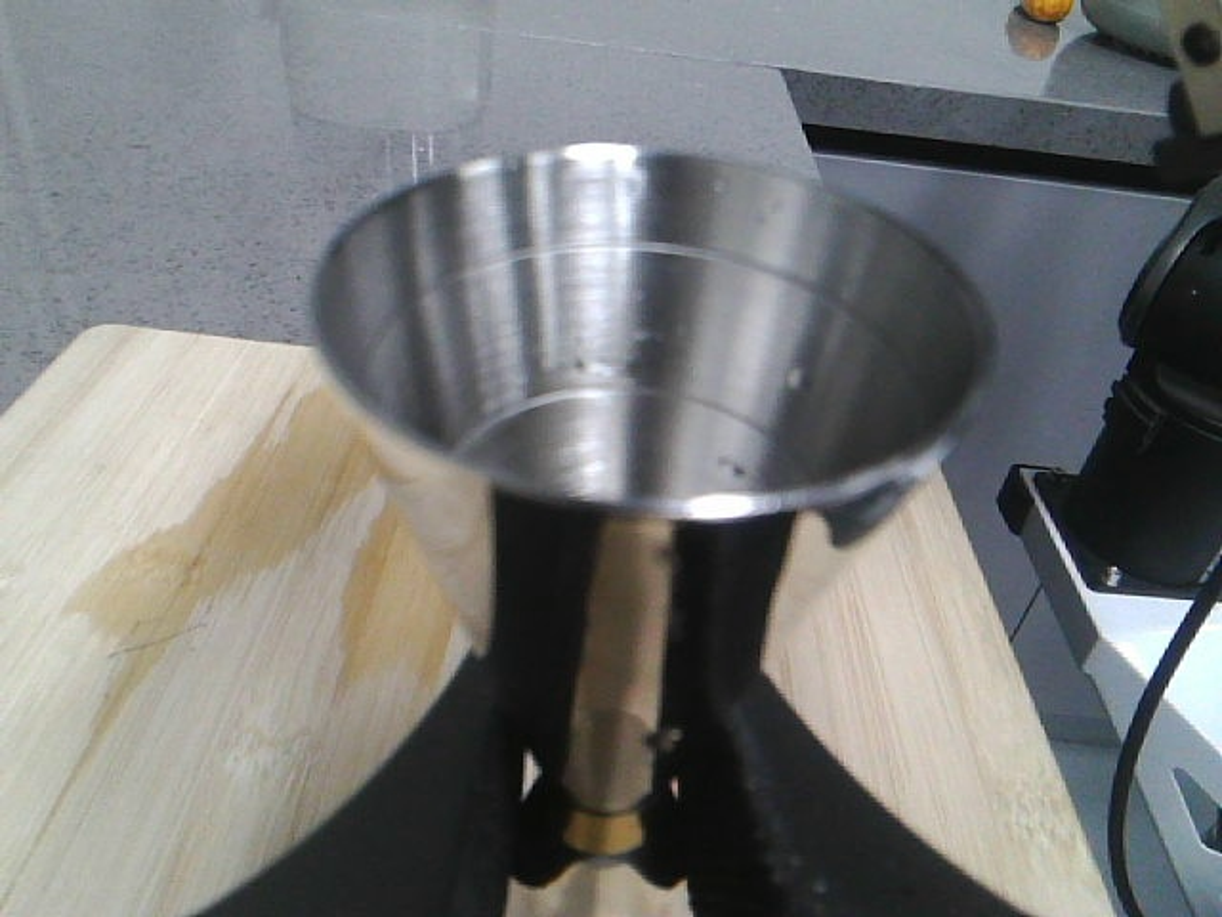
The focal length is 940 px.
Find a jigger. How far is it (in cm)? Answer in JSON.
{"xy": [642, 381], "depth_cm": 11.3}
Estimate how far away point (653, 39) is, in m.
0.749
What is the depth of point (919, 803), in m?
0.201
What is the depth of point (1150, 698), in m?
0.382
